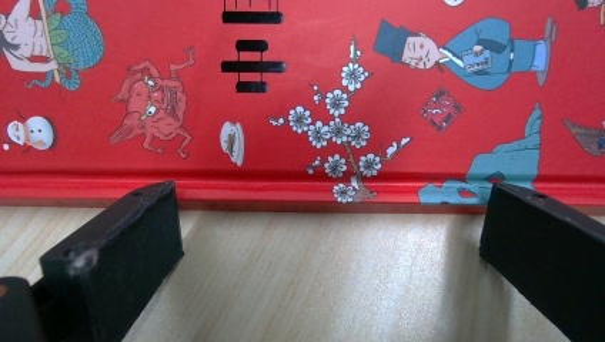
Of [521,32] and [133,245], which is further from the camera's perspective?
[521,32]

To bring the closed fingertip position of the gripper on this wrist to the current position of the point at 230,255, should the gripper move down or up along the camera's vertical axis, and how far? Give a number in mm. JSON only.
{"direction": "down", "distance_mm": 18}

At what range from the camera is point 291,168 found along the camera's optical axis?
8.7cm

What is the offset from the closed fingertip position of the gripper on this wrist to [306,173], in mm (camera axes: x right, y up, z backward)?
(-9, 7, 26)

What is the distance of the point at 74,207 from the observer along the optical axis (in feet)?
0.292

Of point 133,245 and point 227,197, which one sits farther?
point 227,197

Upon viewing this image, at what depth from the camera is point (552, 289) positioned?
0.212 ft

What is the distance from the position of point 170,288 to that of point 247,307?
2.4cm

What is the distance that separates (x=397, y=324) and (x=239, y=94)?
78mm

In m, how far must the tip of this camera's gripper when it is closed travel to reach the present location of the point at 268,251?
0.032

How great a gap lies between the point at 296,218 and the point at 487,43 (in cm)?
7.4

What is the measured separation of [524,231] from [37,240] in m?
0.136

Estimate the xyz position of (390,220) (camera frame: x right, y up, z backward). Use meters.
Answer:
(0.027, -0.015, -0.095)

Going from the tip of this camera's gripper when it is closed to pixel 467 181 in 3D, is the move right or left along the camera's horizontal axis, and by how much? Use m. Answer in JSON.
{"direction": "right", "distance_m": 0.037}

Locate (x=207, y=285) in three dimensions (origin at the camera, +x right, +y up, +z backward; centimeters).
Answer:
(-2.8, -3.4, -9.1)

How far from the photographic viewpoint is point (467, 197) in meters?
0.085

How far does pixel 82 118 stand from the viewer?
0.291ft

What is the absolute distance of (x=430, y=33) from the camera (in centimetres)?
8.7

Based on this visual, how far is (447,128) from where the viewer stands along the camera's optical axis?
0.087 m

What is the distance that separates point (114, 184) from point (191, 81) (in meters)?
0.036

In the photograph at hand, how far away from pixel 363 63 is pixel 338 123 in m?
0.018

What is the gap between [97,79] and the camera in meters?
0.088

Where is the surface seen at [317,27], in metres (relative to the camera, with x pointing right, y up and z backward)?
(0.004, 0.040, -0.086)

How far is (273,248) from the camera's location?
9.5cm
